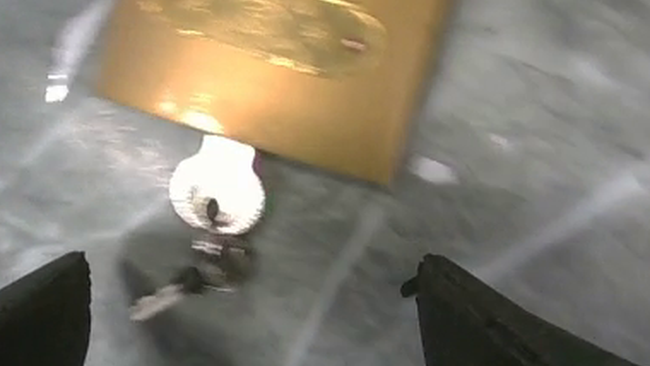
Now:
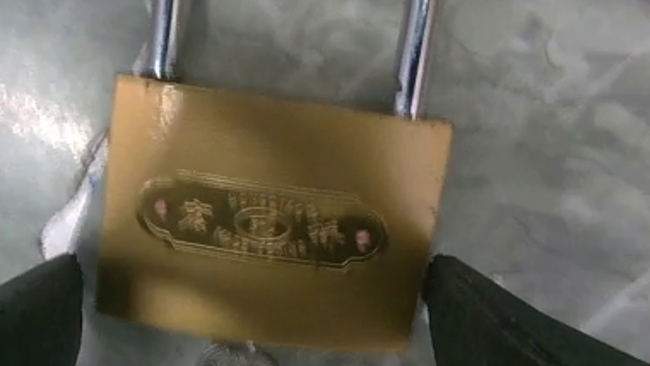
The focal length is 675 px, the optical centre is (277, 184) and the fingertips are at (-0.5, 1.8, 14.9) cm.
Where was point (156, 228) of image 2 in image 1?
[159, 11]
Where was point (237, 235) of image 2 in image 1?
[234, 26]
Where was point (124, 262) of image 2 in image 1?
[119, 42]
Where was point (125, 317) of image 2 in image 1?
[113, 98]
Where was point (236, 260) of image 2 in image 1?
[229, 51]
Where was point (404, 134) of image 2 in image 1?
out of view
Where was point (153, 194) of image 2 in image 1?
out of view
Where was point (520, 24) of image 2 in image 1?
out of view
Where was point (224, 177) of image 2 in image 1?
out of view
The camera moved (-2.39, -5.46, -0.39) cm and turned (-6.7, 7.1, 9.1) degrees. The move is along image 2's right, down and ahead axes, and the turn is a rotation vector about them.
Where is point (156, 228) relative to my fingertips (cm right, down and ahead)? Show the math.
Same point in image 1: (159, 11)
Lens distortion: small
With the camera's turn undone = (159, 11) rotated by (6.7, -7.1, -9.1) degrees = (30, -54)
Shift in y = -54 - 228 = -282 px
Pixels from centre = -54 - 184 = -238 px
Depth = (focal length · move down - pixels from centre · move ahead) / shift = (675 · (-5.46) - (-238) · (-0.39)) / (-282) = (-3685.5 - 92.82) / (-282) = -3778.32 / (-282) = 13.4 cm
Right of the camera = (x - centre x) · depth / focal length = (156 - 277) · 13.4 / 675 = -2.4 cm
Down from the camera = (y - centre y) · depth / focal length = (228 - 184) · 13.4 / 675 = 0.9 cm
Offset = (right, down, depth) - fingertips = (-2.4, 0.9, 13.4) - (-0.5, 1.8, 14.9) = (-1.9, -0.9, -1.5) cm
Between the fingers? no
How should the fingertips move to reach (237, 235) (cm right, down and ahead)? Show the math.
Same point in image 1: (234, 26)
Lens distortion: small
With the camera's turn undone = (234, 26) rotated by (6.7, -7.1, -9.1) degrees = (114, -47)
Shift in y = -47 - 235 = -282 px
Pixels from centre = -47 - 184 = -231 px
Depth = (focal length · move down - pixels from centre · move ahead) / shift = (675 · (-5.46) - (-231) · (-0.39)) / (-282) = (-3685.5 - 90.09) / (-282) = -3775.59 / (-282) = 13.4 cm
Right of the camera = (x - centre x) · depth / focal length = (237 - 277) · 13.4 / 675 = -0.8 cm
Down from the camera = (y - centre y) · depth / focal length = (235 - 184) · 13.4 / 675 = 1.0 cm
Offset = (right, down, depth) - fingertips = (-0.8, 1.0, 13.4) - (-0.5, 1.8, 14.9) = (-0.3, -0.8, -1.5) cm
Between the fingers? maybe
